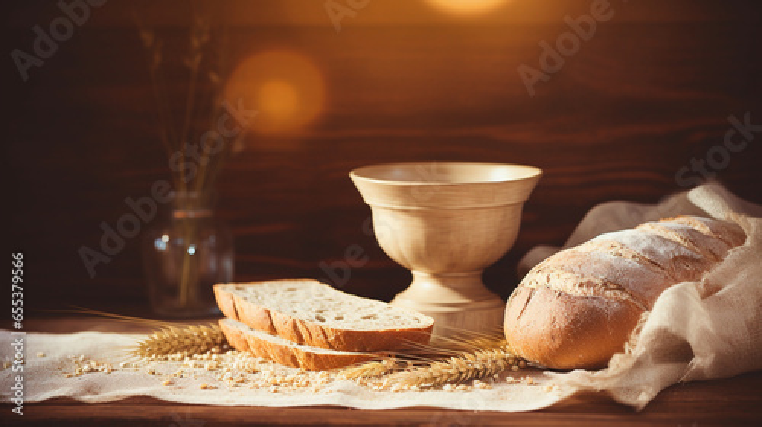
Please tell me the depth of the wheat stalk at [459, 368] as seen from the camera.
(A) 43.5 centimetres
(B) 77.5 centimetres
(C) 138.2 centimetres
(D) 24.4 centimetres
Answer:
(B)
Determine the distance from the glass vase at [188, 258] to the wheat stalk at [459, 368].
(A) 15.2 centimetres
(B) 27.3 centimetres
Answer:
(B)
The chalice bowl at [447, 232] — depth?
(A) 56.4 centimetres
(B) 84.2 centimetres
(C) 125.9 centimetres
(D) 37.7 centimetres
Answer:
(B)
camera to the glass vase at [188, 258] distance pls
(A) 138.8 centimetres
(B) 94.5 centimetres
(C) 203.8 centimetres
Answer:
(B)
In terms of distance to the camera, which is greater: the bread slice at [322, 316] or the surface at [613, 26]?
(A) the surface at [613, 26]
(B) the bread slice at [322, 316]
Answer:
(A)
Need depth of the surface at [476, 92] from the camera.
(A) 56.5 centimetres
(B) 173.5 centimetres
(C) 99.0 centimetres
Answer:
(C)
